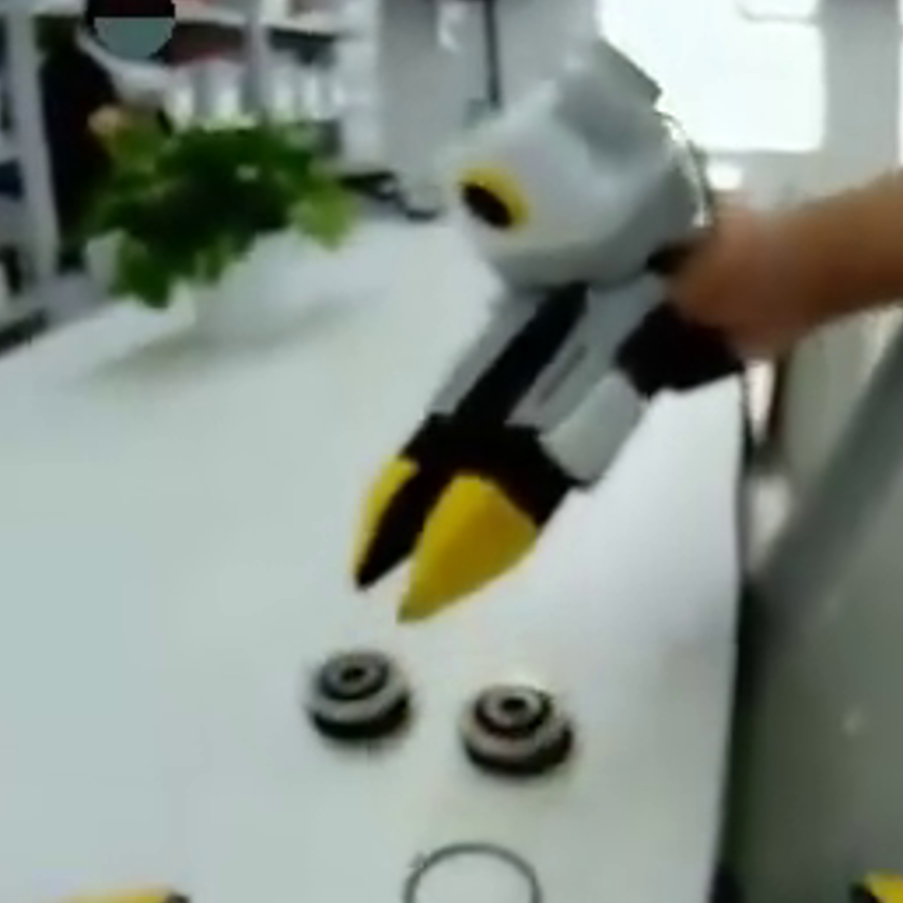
breadth of the small metal wheel at pixel x=516, y=722: 4.0cm.
